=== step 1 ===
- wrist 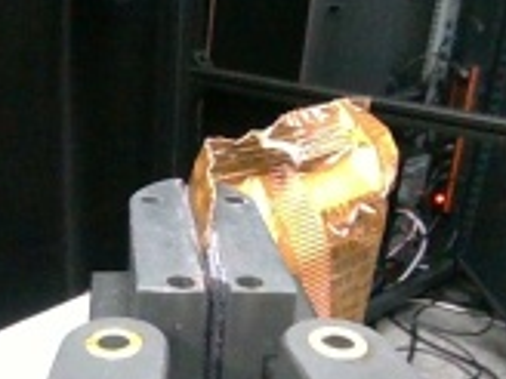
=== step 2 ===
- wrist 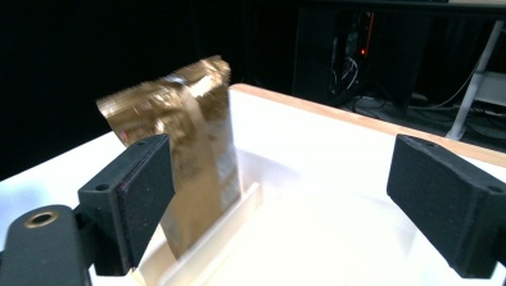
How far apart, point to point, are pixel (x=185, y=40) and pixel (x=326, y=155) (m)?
1.1 m
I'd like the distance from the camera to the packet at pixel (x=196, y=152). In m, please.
0.2 m
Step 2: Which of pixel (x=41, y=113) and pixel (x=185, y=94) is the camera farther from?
pixel (x=41, y=113)
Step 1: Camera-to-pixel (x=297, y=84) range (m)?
1.4 m
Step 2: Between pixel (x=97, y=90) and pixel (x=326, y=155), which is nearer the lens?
pixel (x=326, y=155)
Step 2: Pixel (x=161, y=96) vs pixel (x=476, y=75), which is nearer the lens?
pixel (x=161, y=96)
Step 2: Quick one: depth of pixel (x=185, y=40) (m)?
1.3 m
